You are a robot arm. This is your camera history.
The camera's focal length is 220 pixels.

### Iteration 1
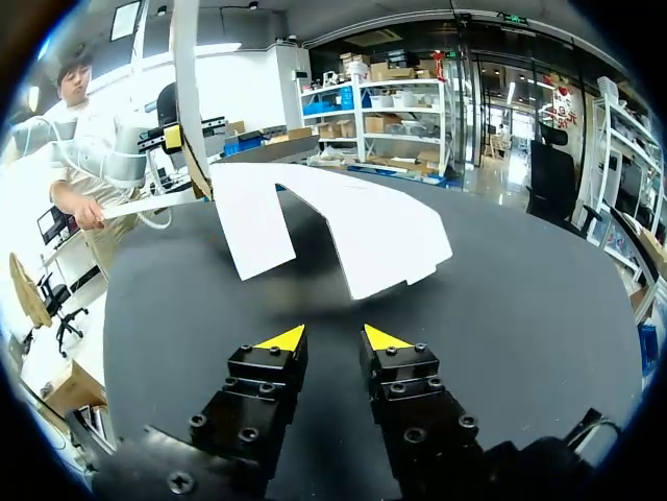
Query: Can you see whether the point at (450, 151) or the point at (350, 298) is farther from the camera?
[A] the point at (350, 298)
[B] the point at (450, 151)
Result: B
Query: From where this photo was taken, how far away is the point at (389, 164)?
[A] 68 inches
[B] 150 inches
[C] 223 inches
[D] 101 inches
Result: D
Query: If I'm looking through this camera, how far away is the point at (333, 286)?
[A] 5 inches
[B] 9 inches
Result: B
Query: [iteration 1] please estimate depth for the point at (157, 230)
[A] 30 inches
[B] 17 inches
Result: B

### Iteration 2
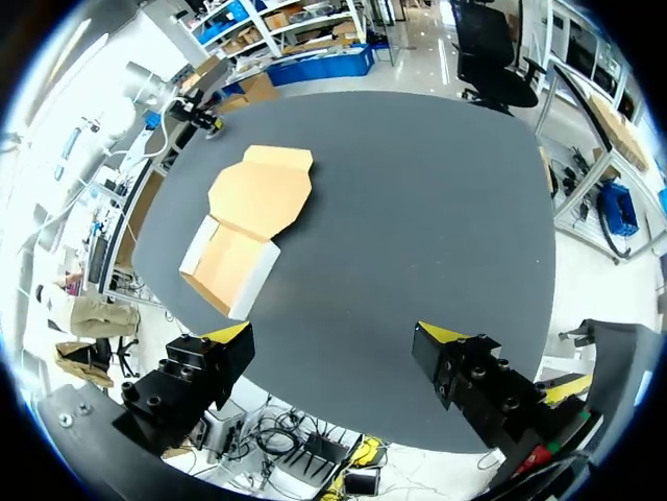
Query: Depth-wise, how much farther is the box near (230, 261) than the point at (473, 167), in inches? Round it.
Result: 3 inches
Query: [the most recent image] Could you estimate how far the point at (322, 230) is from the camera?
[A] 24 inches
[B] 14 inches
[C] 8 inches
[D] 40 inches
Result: B
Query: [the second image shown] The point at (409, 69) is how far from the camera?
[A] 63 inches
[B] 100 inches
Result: A
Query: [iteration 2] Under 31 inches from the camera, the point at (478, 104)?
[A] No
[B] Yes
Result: A
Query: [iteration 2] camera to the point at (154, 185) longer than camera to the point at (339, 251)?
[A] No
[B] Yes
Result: B
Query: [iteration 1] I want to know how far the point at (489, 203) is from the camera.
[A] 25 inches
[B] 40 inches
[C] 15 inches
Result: C
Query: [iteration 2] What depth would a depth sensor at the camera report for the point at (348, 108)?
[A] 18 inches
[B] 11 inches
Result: A
